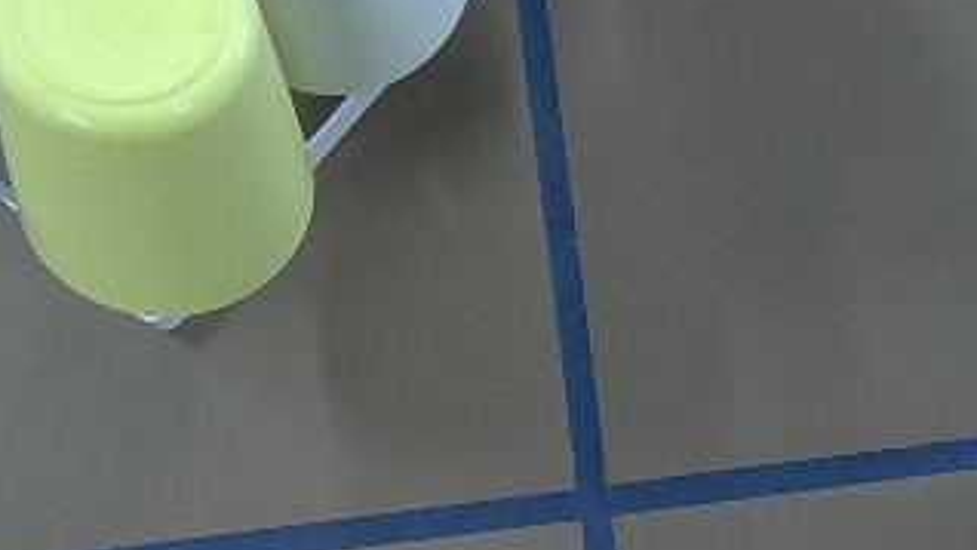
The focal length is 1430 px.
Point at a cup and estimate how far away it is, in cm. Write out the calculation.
Pixel: (139, 93)
Edge pixels: (6, 150), (278, 72)
Span in pixels = sqrt((278 - 6)^2 + (150 - 72)^2) = 283 px
Real span ≈ 6.3 cm
Depth = focal length * real span / span in pixels = 1430 * 6.3 / 283 = 31.8 cm
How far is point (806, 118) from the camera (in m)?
0.46
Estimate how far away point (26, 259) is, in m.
0.46
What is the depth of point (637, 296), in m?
0.45
